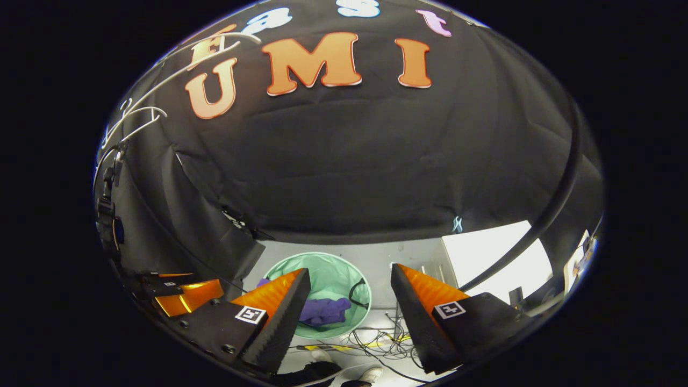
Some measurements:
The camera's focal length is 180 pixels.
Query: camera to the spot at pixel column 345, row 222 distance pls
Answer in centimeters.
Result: about 107.3 cm
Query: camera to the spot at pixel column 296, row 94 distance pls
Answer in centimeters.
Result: about 54.1 cm
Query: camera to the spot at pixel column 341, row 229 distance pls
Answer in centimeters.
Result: about 112.2 cm
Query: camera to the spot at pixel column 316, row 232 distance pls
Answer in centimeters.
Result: about 114.1 cm
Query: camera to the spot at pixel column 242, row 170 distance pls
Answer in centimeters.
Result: about 76.3 cm
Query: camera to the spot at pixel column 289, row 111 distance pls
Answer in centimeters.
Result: about 58.8 cm
